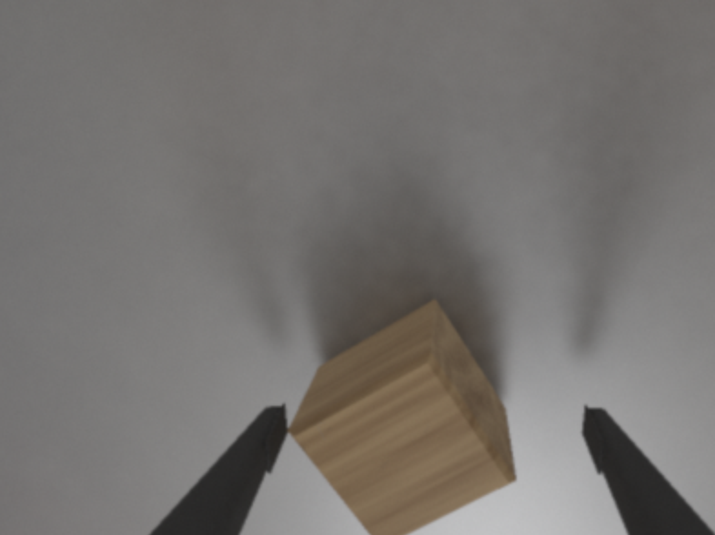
The cube located at column 406, row 426 is at a depth of 12.6 centimeters.
In terms of distance to the camera, between pixel column 271, row 62 and pixel column 111, row 330 the larger belongs to pixel column 111, row 330.
Between pixel column 563, row 241 and pixel column 271, row 62, the distance is 7.6 centimeters.
Pixel column 461, row 39 is at a depth of 13.8 centimeters.
In this image, the depth of pixel column 503, row 24 is roughly 13.6 centimeters.
The straight-line distance between pixel column 512, row 177 and the cube located at column 406, row 426 is 6.1 centimeters.
